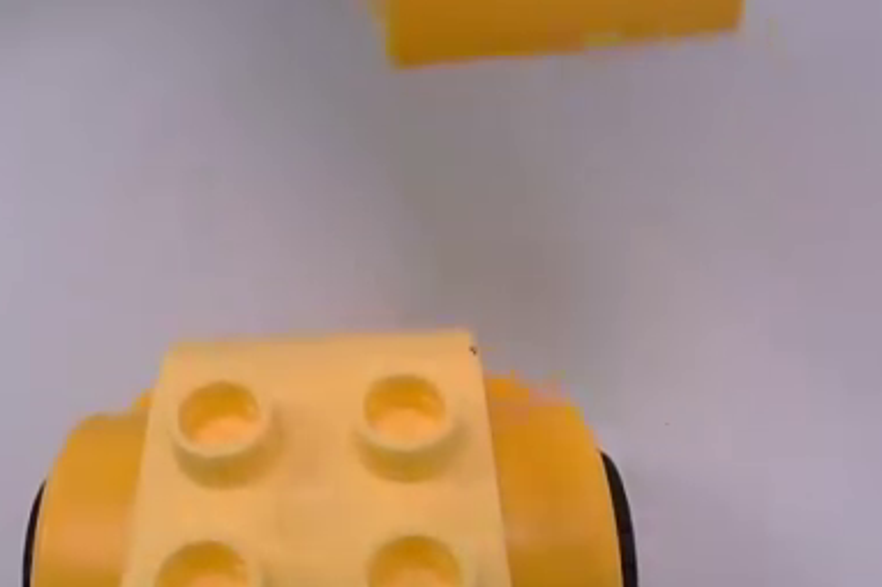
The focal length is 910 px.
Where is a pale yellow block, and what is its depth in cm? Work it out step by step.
Location: (317, 560)
Opposite edges: (133, 525), (500, 516)
Size in pixels = √((500 − 133)² + (525 − 516)²) = 367 px
Actual size ≈ 3.1 cm
Depth = focal length × actual size ÷ size in pixels = 910 × 3.1 ÷ 367 = 7.7 cm
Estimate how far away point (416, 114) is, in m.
0.176
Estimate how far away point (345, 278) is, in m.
0.149
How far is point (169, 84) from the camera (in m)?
0.190
